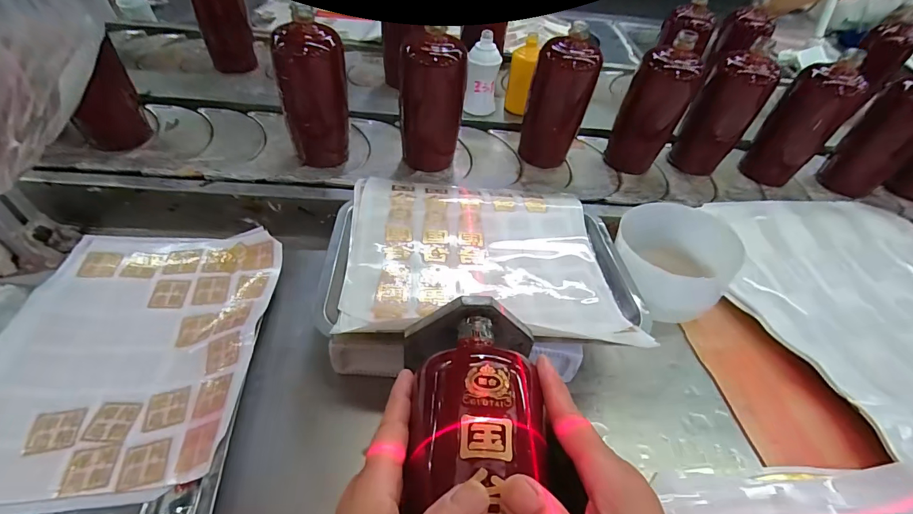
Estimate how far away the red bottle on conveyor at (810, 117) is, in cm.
60.0
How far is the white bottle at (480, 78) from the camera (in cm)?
64.7
